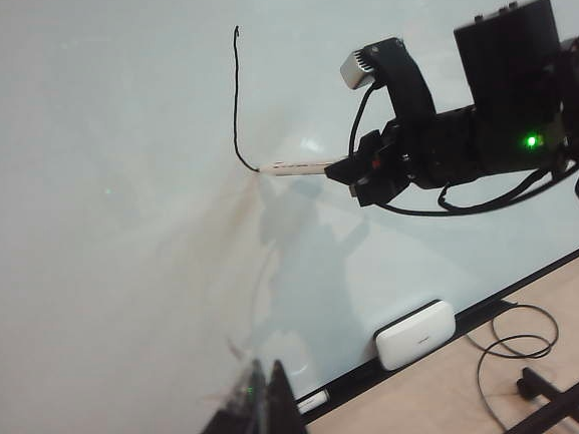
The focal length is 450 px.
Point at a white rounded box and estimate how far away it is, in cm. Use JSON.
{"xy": [415, 334], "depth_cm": 65.9}
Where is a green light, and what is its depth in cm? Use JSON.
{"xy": [530, 139], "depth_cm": 29.5}
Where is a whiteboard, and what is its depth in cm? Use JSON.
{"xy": [110, 204], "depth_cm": 46.9}
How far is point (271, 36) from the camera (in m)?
0.485
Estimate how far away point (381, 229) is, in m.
0.616
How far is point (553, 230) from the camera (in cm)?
75.7
